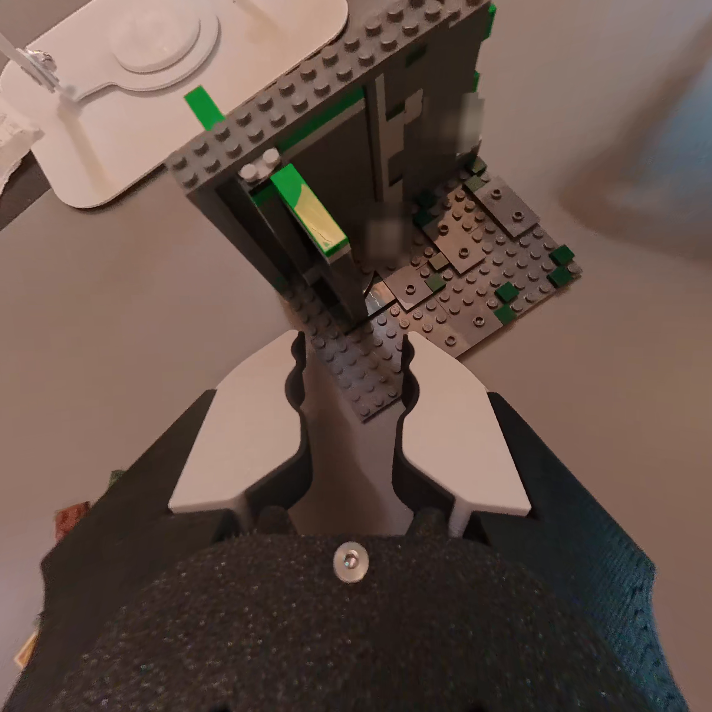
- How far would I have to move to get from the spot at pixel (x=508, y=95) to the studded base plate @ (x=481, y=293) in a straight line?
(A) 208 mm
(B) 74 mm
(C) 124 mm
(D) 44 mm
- (C) 124 mm
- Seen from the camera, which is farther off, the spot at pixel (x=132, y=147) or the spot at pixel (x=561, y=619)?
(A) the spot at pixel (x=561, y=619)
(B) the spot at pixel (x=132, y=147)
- (B) the spot at pixel (x=132, y=147)
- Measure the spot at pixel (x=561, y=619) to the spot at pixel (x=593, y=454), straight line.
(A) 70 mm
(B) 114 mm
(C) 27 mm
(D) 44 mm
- (B) 114 mm
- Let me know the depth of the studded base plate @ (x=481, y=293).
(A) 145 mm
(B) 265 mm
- (A) 145 mm
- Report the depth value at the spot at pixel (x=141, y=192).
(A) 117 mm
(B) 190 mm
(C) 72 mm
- (B) 190 mm
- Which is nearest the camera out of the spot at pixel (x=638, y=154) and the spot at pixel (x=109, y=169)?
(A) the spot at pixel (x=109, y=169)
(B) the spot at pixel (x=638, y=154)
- (B) the spot at pixel (x=638, y=154)
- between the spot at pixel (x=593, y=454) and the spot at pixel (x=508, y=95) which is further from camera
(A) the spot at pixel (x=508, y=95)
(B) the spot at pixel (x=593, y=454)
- (A) the spot at pixel (x=508, y=95)
